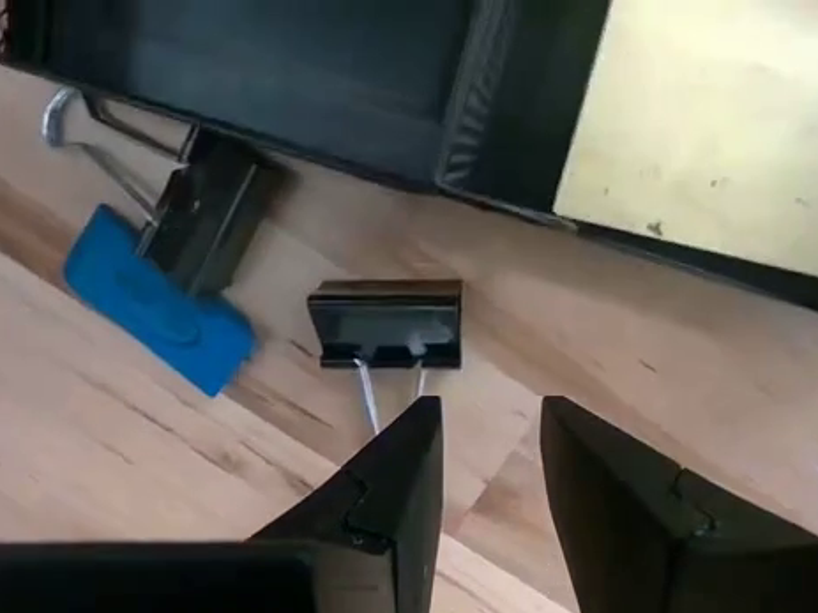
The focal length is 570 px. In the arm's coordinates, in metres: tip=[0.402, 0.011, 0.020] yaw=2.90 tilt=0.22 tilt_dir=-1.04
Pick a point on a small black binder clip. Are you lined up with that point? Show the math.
Small black binder clip: at (384, 327)
Where the gripper would land: (505, 377)
Error right in the image ≈ -0.026 m
Error up in the image ≈ 0.013 m
Image right, in the arm's axes = (cos(yaw), sin(yaw)) = (cos(2.90), sin(2.90)) = (-0.971, 0.239)
Image up, in the arm's axes = (-sin(yaw), cos(yaw)) = (-0.239, -0.971)
Move = error right * image right + error up * image up = -0.026 * (-0.971, 0.239) + 0.013 * (-0.239, -0.971) = (0.022, -0.019) m
Goal = tip + move = (0.402, 0.011) + (0.022, -0.019) = (0.424, -0.008) m
Distance to move = sqrt(0.022^2 + (-0.019)^2) = 0.029 m
Lined up (within 0.02 m)? 0.029 >= 0.02, so no
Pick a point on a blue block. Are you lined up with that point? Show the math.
Blue block: at (158, 325)
Where the gripper would land: (505, 377)
Error right in the image ≈ -0.081 m
Error up in the image ≈ 0.011 m
Image right, in the arm's axes = (cos(yaw), sin(yaw)) = (cos(2.90), sin(2.90)) = (-0.971, 0.239)
Image up, in the arm's axes = (-sin(yaw), cos(yaw)) = (-0.239, -0.971)
Move = error right * image right + error up * image up = -0.081 * (-0.971, 0.239) + 0.011 * (-0.239, -0.971) = (0.076, -0.030) m
Goal = tip + move = (0.402, 0.011) + (0.076, -0.030) = (0.478, -0.019) m
Distance to move = sqrt(0.076^2 + (-0.030)^2) = 0.082 m
Lined up (within 0.02 m)? 0.082 >= 0.02, so no
